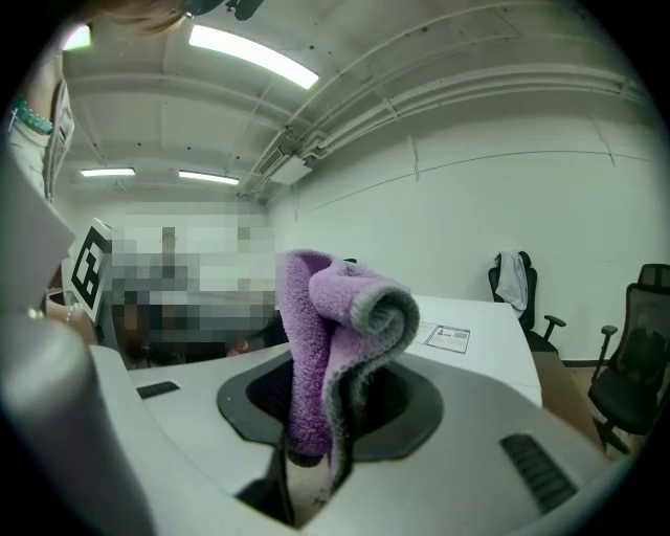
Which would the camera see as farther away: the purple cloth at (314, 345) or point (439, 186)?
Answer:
point (439, 186)
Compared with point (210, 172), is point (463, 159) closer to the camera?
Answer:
Yes.
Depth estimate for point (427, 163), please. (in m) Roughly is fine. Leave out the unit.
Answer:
1.6
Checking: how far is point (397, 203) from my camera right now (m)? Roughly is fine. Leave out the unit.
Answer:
1.9
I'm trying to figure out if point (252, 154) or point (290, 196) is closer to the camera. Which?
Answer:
point (252, 154)
